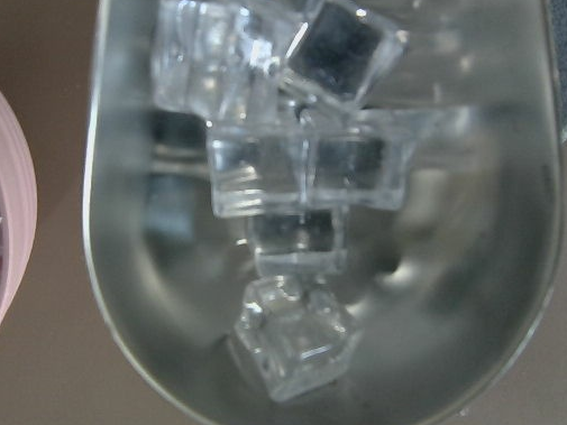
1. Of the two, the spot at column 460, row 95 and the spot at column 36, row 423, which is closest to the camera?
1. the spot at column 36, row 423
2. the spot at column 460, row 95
2. the spot at column 460, row 95
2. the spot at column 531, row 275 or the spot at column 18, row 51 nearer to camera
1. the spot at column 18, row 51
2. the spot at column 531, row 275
2. the spot at column 531, row 275
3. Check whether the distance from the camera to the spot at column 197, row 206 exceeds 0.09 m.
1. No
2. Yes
2. Yes
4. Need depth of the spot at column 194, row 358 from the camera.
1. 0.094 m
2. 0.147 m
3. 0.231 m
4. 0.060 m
2. 0.147 m
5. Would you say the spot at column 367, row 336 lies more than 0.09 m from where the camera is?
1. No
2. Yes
2. Yes
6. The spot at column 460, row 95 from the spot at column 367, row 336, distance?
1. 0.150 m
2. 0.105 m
2. 0.105 m
